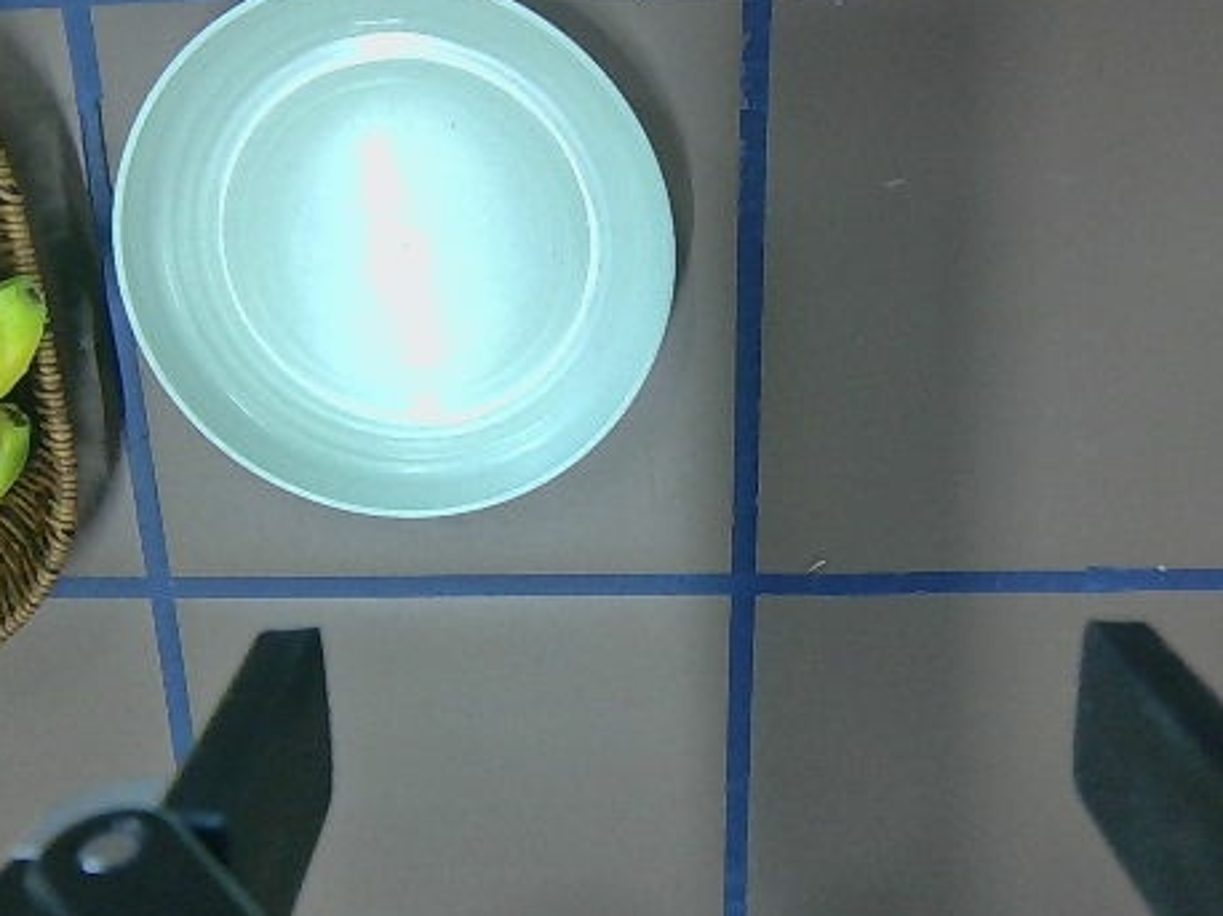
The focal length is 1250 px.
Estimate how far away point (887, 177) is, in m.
0.449
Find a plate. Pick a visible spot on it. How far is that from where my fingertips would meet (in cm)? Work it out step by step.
Where the fingertips would meet: at (701, 649), depth ~ 15.9 cm
Plate: at (396, 222), depth ~ 45.1 cm
Ahead = object depth - fingertip depth = 45.1 - 15.9 = 29.2 cm
Right of the fingertips ~ -8.9 cm
Down from the fingertips ~ -8.3 cm
Straight-line distance = sqrt(ahead**2 + right**2 + down**2) = sqrt(29.2**2 + (-8.9)**2 + (-8.3)**2) = 31.6 cm
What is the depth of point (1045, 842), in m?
0.543
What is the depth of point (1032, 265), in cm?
45.8
